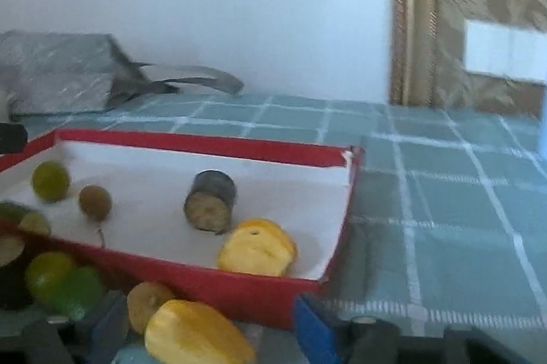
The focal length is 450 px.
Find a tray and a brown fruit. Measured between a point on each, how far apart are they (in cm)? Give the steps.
Tray: at (301, 186), depth ≈ 37.8 cm
Brown fruit: at (93, 199), depth ≈ 33.5 cm
Difference in the image plane ≈ 16.9 cm
Depth difference = 37.8 - 33.5 = 4.3 cm
Distance = √(difference in the image plane² + depth difference²) = √(16.9² + 4.3²) = 17.4 cm
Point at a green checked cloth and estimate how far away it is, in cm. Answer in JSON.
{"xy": [466, 229], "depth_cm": 30.6}
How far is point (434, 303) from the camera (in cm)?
23.5
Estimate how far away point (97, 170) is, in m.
0.438
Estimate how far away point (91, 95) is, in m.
0.627
